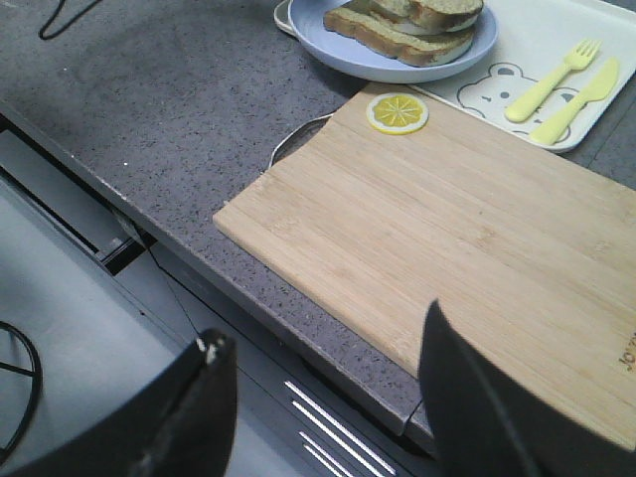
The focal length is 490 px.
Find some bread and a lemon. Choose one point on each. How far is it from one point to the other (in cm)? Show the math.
Bread: pixel (433, 17), depth ~ 47.7 cm
Lemon: pixel (396, 113), depth ~ 46.7 cm
Offset across the image ~ 10.2 cm
Depth offset = 47.7 - 46.7 = 1.0 cm
Distance = sqrt(offset across the image**2 + depth offset**2) = sqrt(10.2**2 + 1.0**2) = 10.2 cm
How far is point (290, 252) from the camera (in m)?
0.38
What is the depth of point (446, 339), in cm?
10.1
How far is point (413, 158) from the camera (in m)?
0.44
